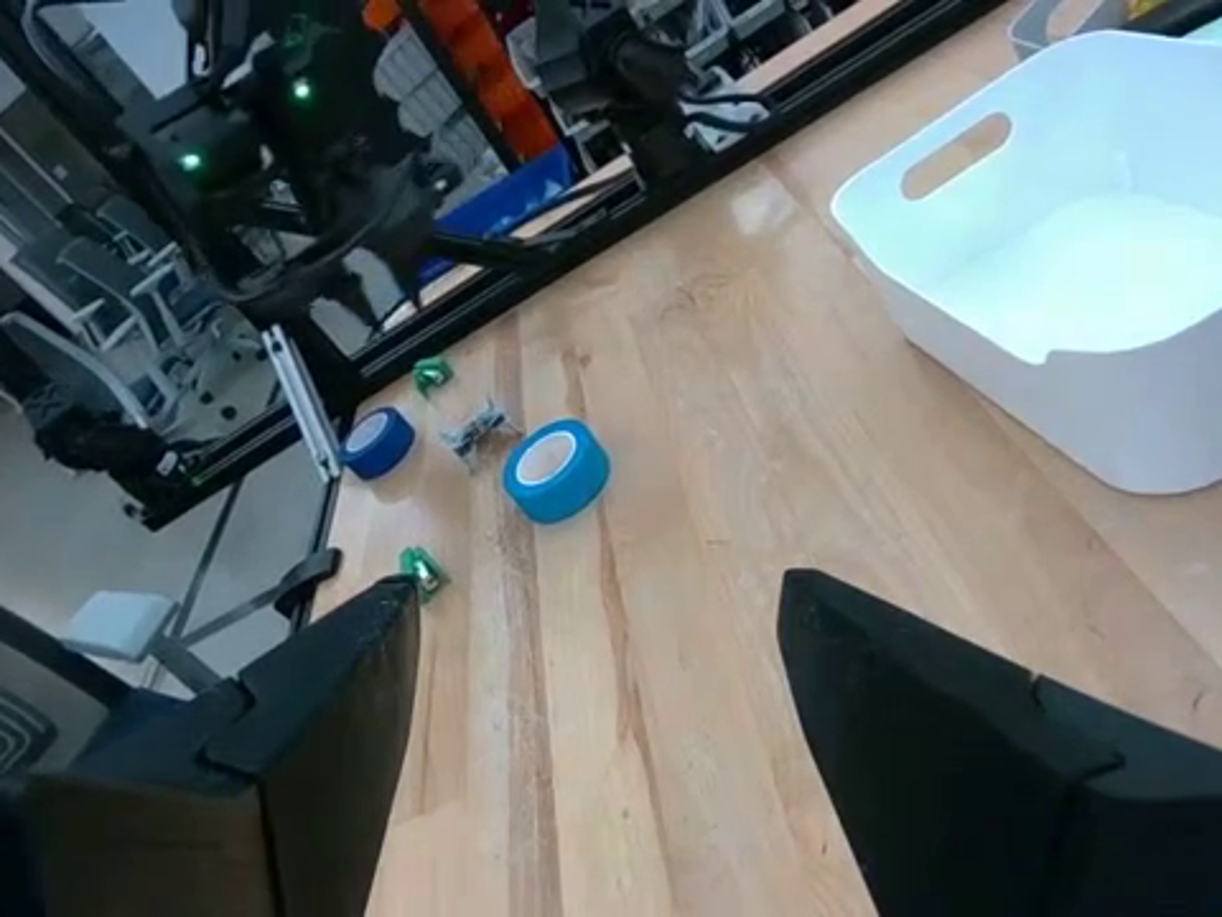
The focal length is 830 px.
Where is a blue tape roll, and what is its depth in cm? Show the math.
Location: (556, 472)
Endpoints: (517, 504), (596, 441)
Size in the image = sqrt((596 - 517)^2 + (504 - 441)^2) = 101 px
Physical size: about 5.9 cm
Distance = focal length * physical size / size in the image = 830 * 5.9 / 101 = 48.5 cm
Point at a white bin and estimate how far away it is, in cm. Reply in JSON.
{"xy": [1101, 276], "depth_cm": 37.3}
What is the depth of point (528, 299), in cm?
74.0
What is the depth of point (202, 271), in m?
0.656
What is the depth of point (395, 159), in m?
0.560
